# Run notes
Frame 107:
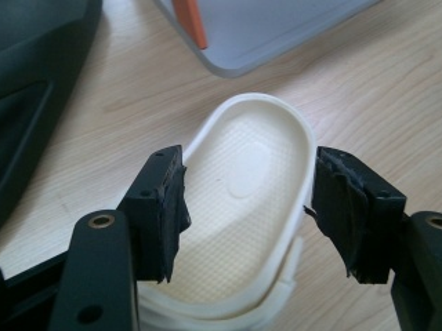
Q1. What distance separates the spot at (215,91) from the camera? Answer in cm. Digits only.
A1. 25.3

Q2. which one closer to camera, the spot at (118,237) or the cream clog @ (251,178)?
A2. spot at (118,237)

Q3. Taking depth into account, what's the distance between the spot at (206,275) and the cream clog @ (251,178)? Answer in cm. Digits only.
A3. 6.7

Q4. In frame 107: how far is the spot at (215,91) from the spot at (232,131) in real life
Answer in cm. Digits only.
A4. 6.7

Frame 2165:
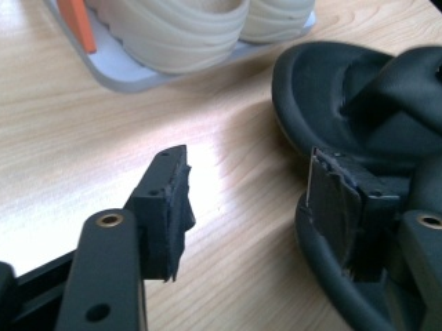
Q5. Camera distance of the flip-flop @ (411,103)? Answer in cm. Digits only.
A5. 18.7

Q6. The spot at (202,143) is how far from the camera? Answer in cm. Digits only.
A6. 21.2

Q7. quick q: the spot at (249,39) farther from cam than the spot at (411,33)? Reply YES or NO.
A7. NO

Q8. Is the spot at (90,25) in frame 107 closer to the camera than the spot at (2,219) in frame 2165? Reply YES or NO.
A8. NO

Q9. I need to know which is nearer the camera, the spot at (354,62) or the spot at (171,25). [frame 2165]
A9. spot at (171,25)

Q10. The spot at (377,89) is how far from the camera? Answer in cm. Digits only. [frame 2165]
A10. 19.3

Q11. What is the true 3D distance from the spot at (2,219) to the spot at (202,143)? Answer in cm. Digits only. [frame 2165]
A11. 12.4

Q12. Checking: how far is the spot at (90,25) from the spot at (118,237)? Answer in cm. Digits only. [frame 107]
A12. 23.0

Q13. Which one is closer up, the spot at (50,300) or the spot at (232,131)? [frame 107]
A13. spot at (50,300)

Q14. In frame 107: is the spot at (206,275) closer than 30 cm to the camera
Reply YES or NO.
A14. YES

